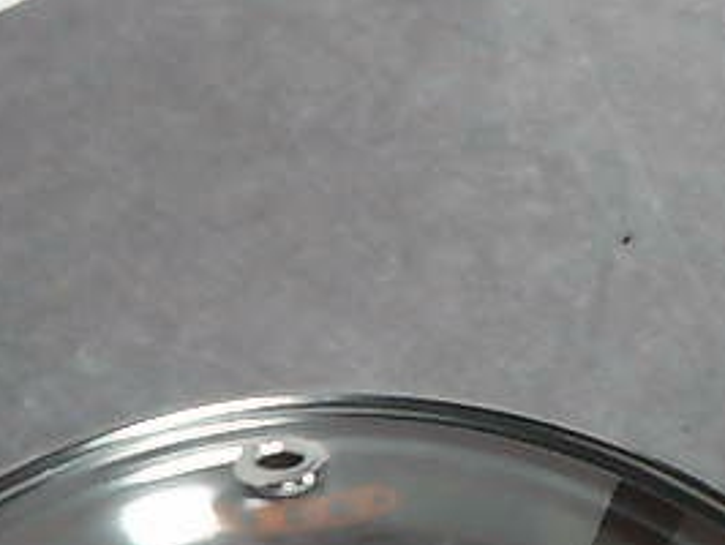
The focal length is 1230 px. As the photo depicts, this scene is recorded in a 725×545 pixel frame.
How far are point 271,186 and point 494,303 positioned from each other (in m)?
0.101

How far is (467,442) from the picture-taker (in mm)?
176

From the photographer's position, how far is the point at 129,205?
0.455 meters

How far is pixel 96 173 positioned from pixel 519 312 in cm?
17.0

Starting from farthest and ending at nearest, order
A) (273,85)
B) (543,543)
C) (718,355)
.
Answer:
(273,85) → (718,355) → (543,543)

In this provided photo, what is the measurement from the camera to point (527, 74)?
527mm

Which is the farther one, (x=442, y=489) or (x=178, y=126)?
(x=178, y=126)

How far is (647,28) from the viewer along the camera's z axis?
1.825 feet

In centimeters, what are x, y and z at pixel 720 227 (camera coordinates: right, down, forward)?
(12.9, -1.6, 45.1)

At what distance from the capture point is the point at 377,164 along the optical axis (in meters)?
0.477

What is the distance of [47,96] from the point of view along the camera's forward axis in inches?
20.04

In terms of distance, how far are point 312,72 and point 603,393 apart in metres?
0.207

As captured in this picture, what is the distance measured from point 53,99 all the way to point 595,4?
24.4 cm

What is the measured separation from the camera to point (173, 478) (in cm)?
17.5

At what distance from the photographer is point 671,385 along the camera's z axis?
392mm

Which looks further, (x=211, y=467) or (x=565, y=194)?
(x=565, y=194)

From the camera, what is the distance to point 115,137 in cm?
48.8

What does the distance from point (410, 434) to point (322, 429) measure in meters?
0.013

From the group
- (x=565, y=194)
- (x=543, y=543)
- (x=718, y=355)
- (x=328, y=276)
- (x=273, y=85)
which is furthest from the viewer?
(x=273, y=85)

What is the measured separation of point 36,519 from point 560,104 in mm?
377

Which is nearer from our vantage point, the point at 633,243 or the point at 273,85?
the point at 633,243

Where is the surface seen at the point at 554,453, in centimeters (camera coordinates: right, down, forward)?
(2.7, 2.6, 17.4)

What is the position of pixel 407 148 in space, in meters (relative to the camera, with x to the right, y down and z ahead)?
(0.017, -0.048, 0.485)
